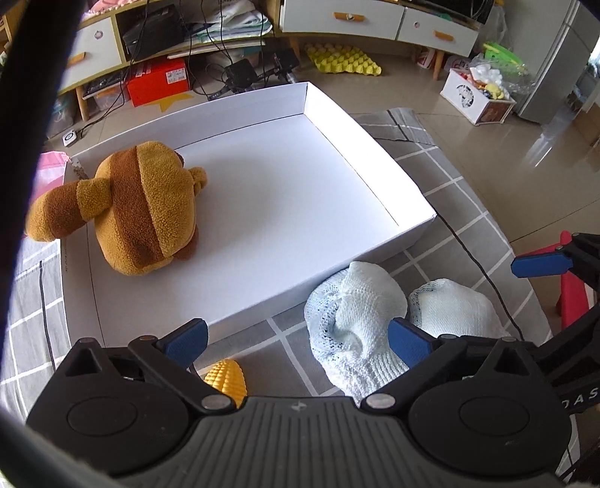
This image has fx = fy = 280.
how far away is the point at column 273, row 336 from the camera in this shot 16.9 cm.
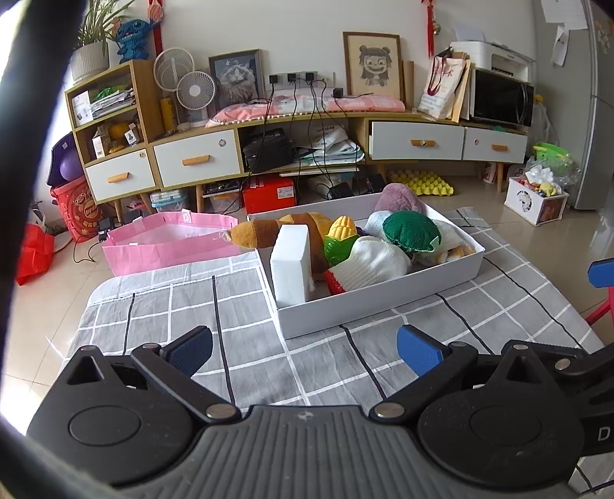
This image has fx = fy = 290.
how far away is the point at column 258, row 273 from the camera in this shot 37.2 cm.
